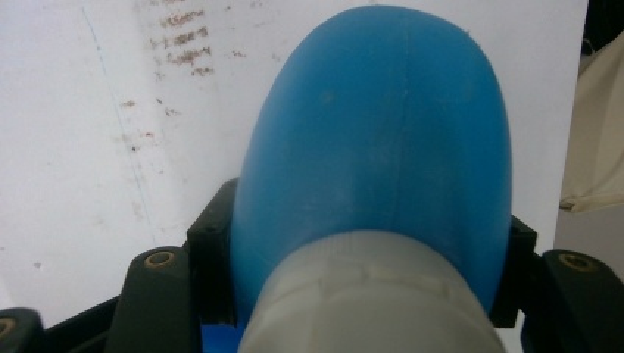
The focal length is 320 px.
Give the pixel coordinates of a bottle.
(x=383, y=147)
